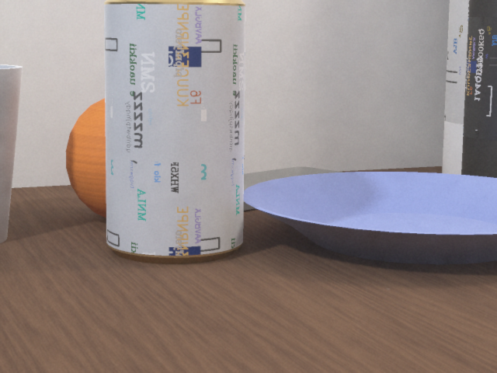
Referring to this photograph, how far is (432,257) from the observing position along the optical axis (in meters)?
0.451

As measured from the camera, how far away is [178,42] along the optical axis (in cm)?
43.2

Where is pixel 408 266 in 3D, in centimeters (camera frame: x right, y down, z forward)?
(7.3, 3.7, 45.3)

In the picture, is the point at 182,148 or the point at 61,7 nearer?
the point at 182,148

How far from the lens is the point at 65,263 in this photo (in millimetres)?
452

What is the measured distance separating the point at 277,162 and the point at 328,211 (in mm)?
183

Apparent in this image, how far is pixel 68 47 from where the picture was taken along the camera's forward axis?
0.656 m

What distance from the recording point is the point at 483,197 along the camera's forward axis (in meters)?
0.562

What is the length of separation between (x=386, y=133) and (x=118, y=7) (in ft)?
1.187

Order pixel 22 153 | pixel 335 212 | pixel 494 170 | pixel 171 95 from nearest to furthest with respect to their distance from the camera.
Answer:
pixel 171 95, pixel 335 212, pixel 494 170, pixel 22 153

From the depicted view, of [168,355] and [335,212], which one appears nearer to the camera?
[168,355]

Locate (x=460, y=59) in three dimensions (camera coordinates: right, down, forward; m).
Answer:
(0.152, -0.091, 0.706)

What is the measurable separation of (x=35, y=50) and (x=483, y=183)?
29.9 centimetres

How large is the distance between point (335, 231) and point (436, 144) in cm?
35.8

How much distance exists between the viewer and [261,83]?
713 mm

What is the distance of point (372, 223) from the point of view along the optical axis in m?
0.531

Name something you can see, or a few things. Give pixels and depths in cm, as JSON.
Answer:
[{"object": "plate", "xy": [388, 211], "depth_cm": 56.3}]

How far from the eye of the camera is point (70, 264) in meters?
0.450
